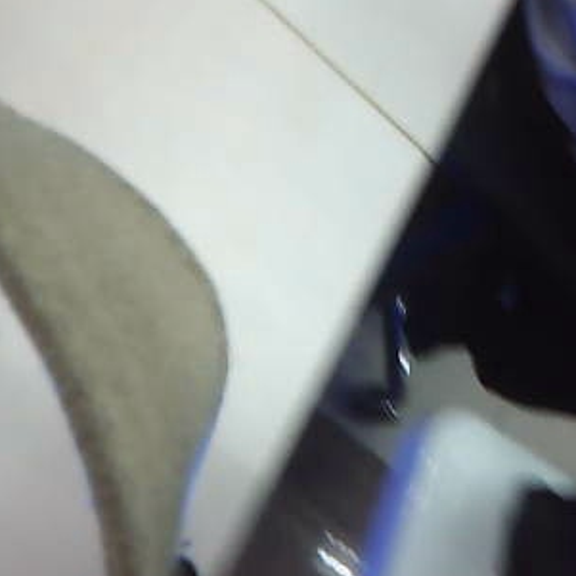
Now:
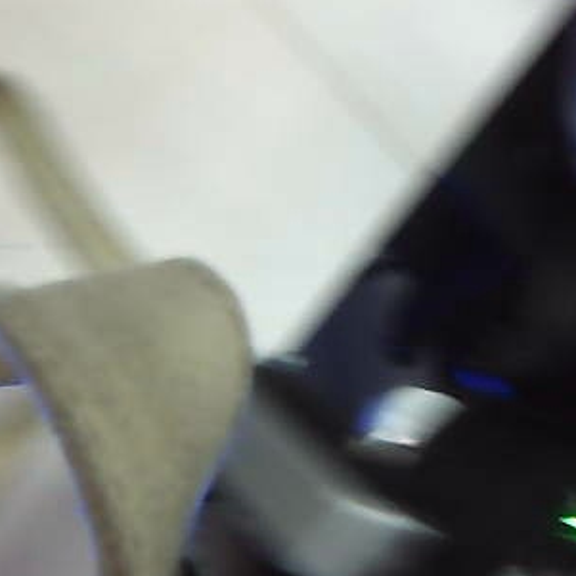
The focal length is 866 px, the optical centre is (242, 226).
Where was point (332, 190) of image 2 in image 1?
[329, 196]
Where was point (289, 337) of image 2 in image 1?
[307, 399]
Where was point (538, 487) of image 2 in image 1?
moved
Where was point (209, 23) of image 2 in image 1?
out of view
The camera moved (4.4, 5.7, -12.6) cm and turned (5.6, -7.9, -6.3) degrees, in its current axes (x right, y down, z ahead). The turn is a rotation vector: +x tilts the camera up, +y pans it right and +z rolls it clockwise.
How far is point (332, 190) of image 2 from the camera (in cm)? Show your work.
In image 1: (329, 196)
Lens distortion: small
Corrected for the turn = (329, 196) rotated by (-5.6, 7.9, 6.3) degrees = (450, 298)
Disparity in x = 450 - 332 = 118 px
Pixels from centre = 450 - 242 = 208 px
Depth = (focal length × move right - pixels from centre × move ahead) / disparity = (866 × 4.4 - 208 × (-12.6)) / 118 = (3810.4 - (-2620.8)) / 118 = 6431.2 / 118 = 54.5 cm
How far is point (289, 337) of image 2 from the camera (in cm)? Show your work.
In image 1: (307, 399)
Lens distortion: small
Corrected for the turn = (307, 399) rotated by (-5.6, 7.9, 6.3) degrees = (407, 506)
Disparity in y = 506 - 337 = 169 px
Pixels from centre = 506 - 226 = 280 px
Depth = (focal length × move down - pixels from centre × move ahead) / disparity = (866 × 5.7 - 280 × (-12.6)) / 169 = (4936.2 - (-3528)) / 169 = 8464.2 / 169 = 50.1 cm
